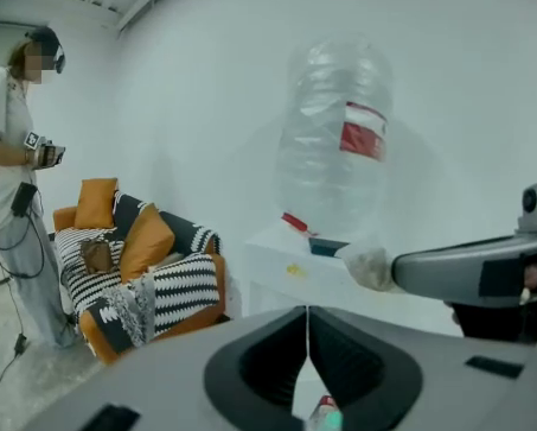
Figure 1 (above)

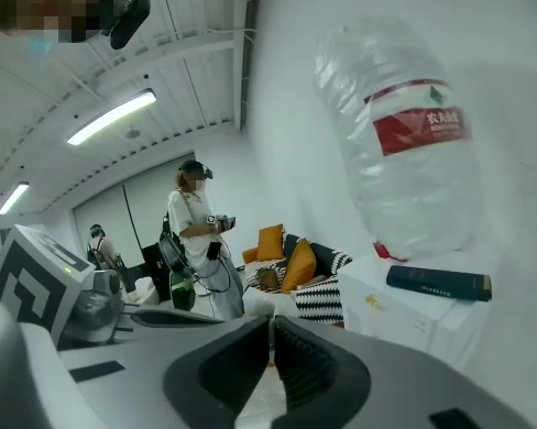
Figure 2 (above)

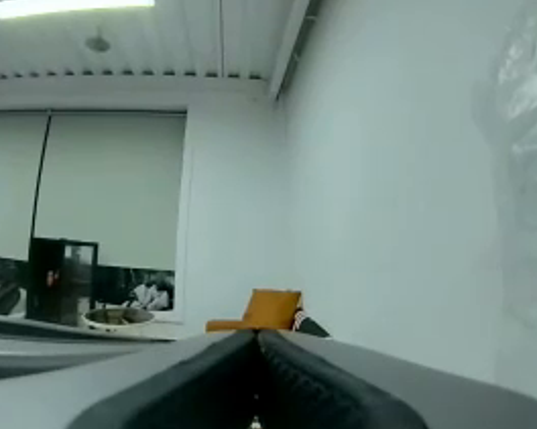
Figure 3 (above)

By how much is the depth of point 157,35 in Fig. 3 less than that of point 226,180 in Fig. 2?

0.642 m.

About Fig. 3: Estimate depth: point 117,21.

2.111 m.

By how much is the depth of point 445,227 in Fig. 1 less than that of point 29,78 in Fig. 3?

2.437 m.

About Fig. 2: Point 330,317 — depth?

0.710 m.

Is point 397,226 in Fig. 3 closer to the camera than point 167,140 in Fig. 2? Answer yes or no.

Yes.

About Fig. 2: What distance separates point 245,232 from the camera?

2.978 m.

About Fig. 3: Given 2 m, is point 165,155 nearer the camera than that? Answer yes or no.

No.

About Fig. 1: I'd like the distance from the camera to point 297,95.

0.346 m.

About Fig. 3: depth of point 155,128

3.134 m.

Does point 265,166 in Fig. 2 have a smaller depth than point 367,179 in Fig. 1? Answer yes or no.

No.

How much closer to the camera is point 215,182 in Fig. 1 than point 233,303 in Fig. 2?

0.399 m.

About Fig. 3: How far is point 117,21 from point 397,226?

2.616 m.

